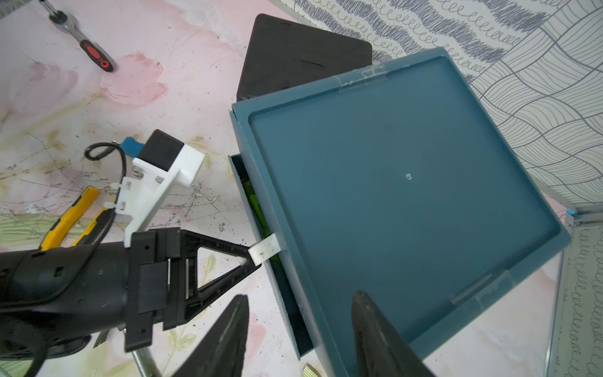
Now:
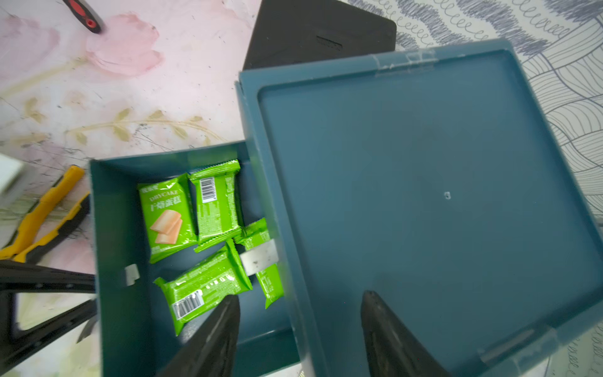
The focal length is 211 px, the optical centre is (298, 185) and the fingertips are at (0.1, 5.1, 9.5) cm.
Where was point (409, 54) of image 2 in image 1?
[364, 71]
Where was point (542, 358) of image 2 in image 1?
[502, 293]
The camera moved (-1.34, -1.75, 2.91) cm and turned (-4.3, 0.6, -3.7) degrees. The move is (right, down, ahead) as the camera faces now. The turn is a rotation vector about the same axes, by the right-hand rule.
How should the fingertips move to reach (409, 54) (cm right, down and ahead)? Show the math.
In image 1: (364, 71)
Lens distortion: small
Without the rotation = (364, 71) rotated by (4.3, -0.6, 3.7) degrees = (372, 55)
Shift in x = 372 − 409 = -37 px
Pixels from centre = 372 − 298 = 74 px
Depth = (focal length × move right − pixels from centre × move ahead) / shift = (211 × (-1.34) − 74 × 2.91) / (-37) = (-282.74 − 215.34) / (-37) = -498.08 / (-37) = 13.5 cm
Right of the camera ≈ 7.1 cm
Down from the camera ≈ -7.8 cm
Offset = (right, down, depth) − fingertips = (7.1, -7.8, 13.5) − (0.1, 5.1, 9.5) = (7.0, -12.9, 4.0) cm
Between the fingers? no
